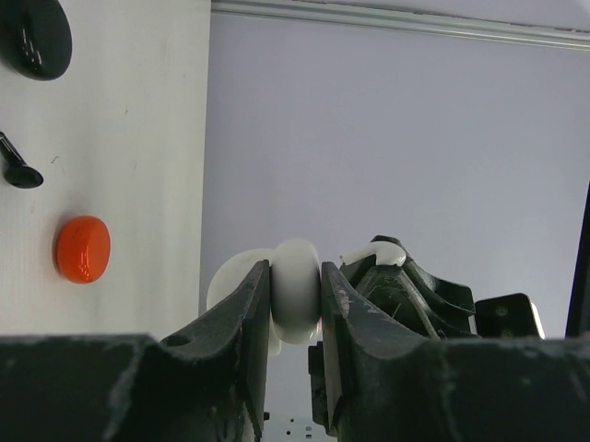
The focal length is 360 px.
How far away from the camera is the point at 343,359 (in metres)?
0.076

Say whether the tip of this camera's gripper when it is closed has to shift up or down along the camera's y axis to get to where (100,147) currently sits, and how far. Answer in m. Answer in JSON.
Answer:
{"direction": "up", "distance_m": 0.079}

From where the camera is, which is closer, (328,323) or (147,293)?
(328,323)

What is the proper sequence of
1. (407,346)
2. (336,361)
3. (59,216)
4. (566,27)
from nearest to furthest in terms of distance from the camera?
(407,346)
(336,361)
(59,216)
(566,27)

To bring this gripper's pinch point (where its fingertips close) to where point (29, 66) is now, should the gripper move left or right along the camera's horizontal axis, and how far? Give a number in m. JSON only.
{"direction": "left", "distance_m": 0.139}

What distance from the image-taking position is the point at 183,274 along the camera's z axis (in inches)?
24.39

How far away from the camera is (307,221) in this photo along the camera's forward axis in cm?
82.8

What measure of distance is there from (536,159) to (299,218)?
0.581 meters

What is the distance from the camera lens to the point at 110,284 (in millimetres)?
328

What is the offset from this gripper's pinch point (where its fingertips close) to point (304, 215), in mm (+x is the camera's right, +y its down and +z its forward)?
(11, -31, 676)

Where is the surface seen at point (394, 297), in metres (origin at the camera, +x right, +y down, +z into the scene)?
(0.051, 0.043, 0.198)

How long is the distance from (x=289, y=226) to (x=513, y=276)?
1.851 ft

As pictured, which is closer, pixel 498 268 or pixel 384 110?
pixel 384 110

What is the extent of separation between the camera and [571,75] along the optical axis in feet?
2.725

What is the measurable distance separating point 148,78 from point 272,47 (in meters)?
0.464

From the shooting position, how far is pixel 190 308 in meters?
0.689

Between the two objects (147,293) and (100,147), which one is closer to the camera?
(100,147)

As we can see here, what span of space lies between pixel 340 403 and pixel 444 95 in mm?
867

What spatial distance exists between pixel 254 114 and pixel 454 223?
0.529 m

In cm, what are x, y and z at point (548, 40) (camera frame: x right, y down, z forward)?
(56.0, -40.6, 80.4)

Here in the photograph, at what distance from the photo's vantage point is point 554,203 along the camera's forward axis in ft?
2.820

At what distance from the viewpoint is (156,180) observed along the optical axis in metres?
0.441

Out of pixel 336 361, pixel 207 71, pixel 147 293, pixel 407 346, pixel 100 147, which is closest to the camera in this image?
pixel 407 346

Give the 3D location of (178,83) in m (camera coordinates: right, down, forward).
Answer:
(-0.175, -0.196, 0.511)

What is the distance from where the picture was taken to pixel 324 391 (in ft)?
1.162

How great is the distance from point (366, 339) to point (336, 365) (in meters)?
0.023

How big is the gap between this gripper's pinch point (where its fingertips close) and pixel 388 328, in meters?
0.072
